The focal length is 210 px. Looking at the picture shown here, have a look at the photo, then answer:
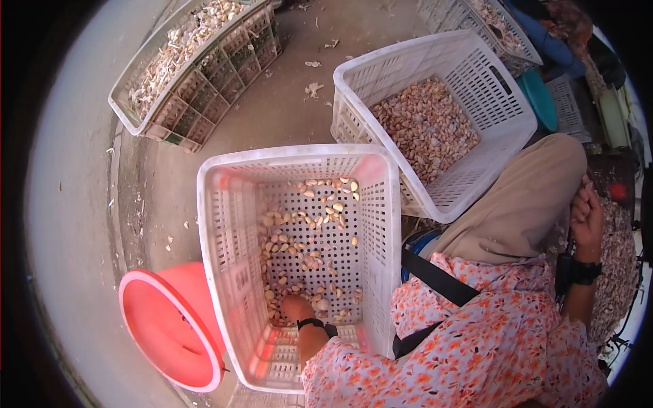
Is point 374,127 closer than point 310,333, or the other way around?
point 374,127

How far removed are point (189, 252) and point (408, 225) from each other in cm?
79.6

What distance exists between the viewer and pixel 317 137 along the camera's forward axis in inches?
24.86

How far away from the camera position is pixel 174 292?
0.32 metres

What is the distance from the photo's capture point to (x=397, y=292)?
1.106 feet

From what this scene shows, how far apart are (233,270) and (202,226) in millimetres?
145

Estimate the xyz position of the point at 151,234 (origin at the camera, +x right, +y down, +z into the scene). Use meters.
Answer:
(-0.801, 0.083, 0.610)

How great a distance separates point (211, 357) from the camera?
311 millimetres

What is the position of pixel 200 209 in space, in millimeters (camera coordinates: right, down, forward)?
(-252, -11, 317)

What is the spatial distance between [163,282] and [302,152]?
0.41 meters

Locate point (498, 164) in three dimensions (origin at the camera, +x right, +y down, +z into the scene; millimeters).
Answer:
(370, -120, 375)

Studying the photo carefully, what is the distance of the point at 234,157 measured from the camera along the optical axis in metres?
0.32

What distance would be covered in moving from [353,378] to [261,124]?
0.71 meters

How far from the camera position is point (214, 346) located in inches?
12.58

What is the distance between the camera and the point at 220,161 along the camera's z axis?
0.32 meters

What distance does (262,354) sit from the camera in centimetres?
47.8

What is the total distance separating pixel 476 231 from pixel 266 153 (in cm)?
36.3

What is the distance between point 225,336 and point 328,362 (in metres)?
0.24

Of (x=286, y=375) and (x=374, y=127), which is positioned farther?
(x=286, y=375)

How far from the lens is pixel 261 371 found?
1.337 ft
